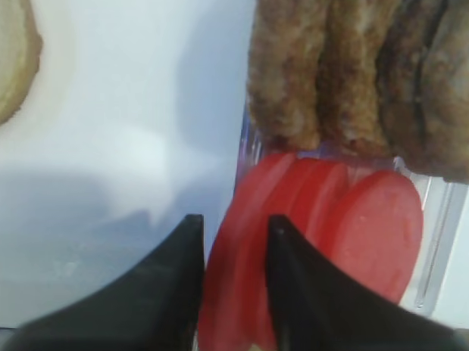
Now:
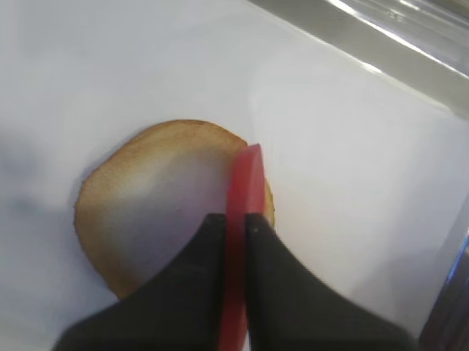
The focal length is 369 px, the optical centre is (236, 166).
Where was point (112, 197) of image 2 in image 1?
out of view
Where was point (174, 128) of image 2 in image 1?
out of view
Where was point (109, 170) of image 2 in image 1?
out of view
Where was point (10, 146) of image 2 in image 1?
out of view
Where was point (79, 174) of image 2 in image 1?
out of view
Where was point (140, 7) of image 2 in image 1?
out of view
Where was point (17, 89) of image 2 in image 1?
out of view
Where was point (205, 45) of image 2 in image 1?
out of view
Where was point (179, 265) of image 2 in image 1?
on the gripper
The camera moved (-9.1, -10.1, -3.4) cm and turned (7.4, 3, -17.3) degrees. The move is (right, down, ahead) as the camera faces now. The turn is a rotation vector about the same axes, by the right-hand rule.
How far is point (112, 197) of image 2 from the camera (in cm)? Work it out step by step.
In image 1: out of view, so can't triangulate
Estimated depth: about 17.4 cm
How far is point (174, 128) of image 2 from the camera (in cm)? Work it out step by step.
In image 1: out of view, so can't triangulate
Estimated depth: about 17.6 cm
